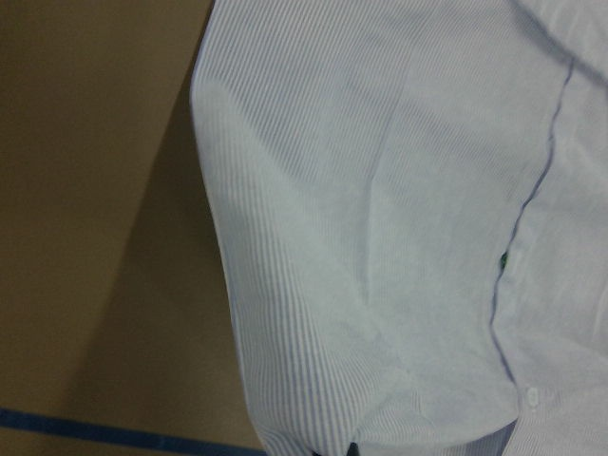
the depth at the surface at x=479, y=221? approximately 32.9 cm
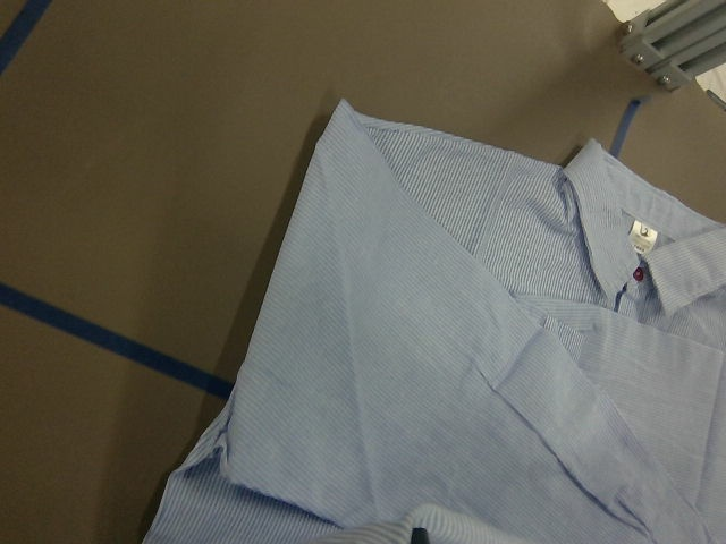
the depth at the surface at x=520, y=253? approximately 39.4 cm
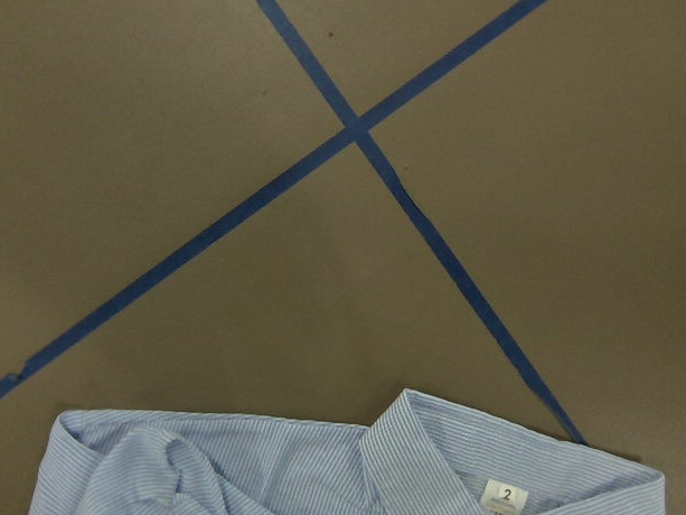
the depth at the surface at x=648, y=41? approximately 31.7 cm
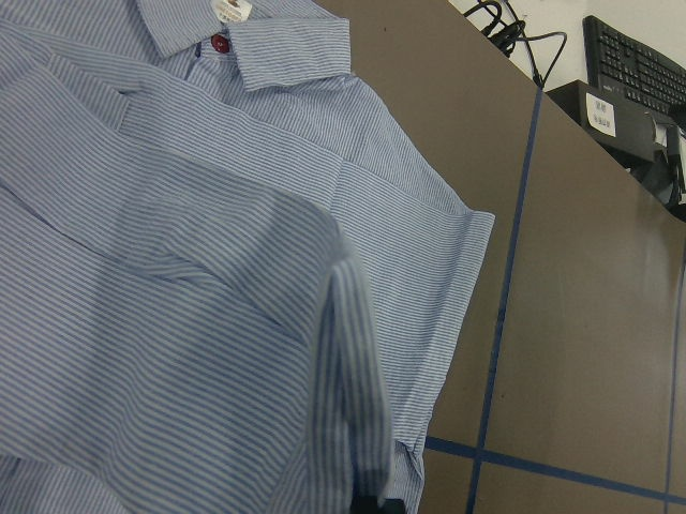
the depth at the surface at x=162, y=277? approximately 26.7 cm
